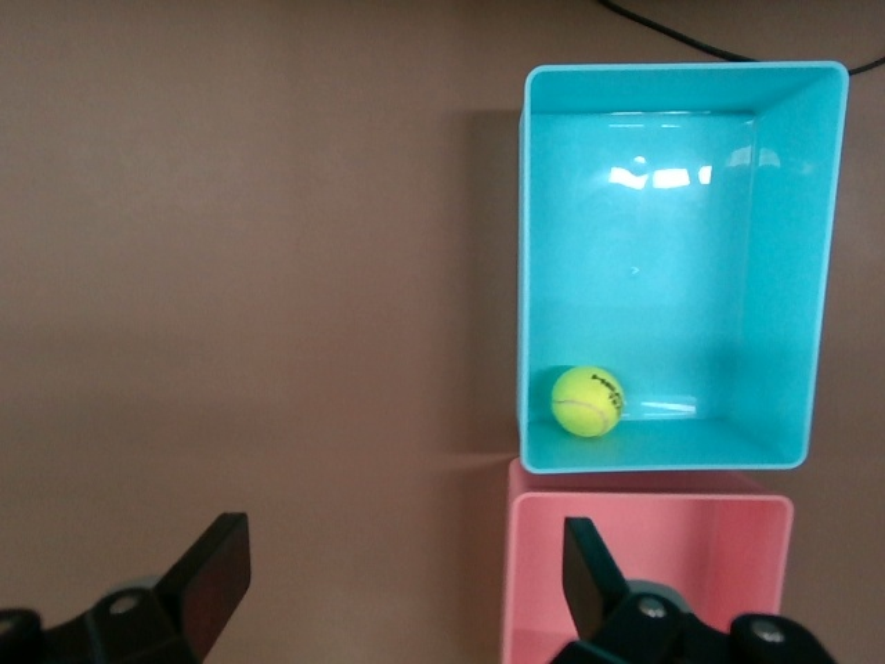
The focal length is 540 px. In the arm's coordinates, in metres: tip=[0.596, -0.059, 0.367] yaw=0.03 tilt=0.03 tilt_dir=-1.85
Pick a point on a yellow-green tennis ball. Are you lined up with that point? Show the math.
Yellow-green tennis ball: pixel (588, 394)
Spot straight below the gripper: (434, 341)
Error right in the picture ~ 0.138 m
Error up in the picture ~ -0.043 m
Picture right, in the arm's axes = (cos(yaw), sin(yaw)) = (cos(0.03), sin(0.03)) = (1.000, 0.030)
Picture up, in the arm's axes = (-sin(yaw), cos(yaw)) = (-0.030, 1.000)
Move = error right * picture right + error up * picture up = 0.138 * (1.000, 0.030) + (-0.043) * (-0.030, 1.000) = (0.139, -0.039) m
New position = tip + move = (0.596, -0.059) + (0.139, -0.039) = (0.735, -0.098) m
Length of the move = sqrt(0.139**2 + (-0.039)**2) = 0.144 m
Lined up (within 0.02 m)? 0.144 >= 0.02, so no
